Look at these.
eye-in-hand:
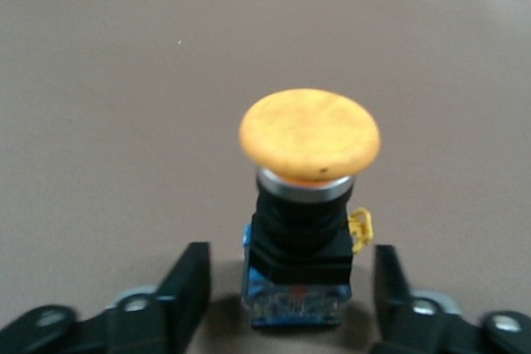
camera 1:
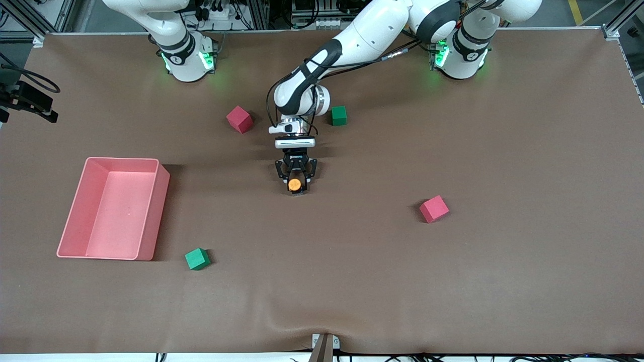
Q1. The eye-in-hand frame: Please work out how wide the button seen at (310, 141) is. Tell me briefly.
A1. Around 38mm across.

